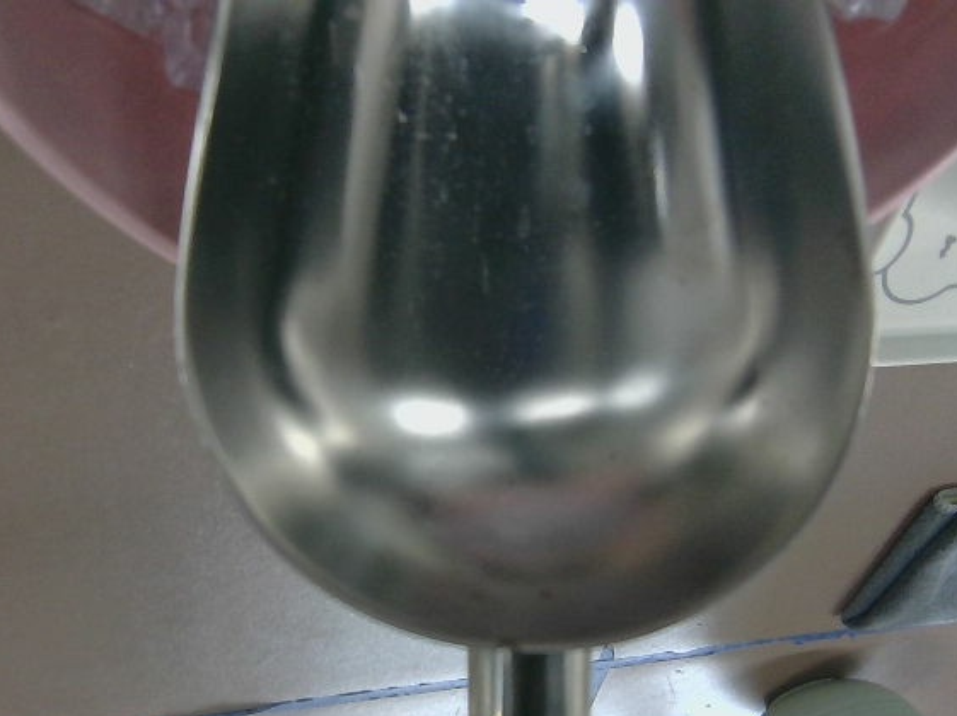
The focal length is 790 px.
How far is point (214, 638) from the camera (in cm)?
37.5
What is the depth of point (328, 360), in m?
0.109
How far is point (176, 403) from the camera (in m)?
0.274
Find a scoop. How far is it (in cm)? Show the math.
Location: (522, 333)
Edge pixels: (193, 409), (857, 409)
Size in pixels = 857 − 193 = 664 px
True size ≈ 9.5 cm
Distance from the camera = focal length × true size / size in pixels = 790 × 9.5 / 664 = 11.3 cm
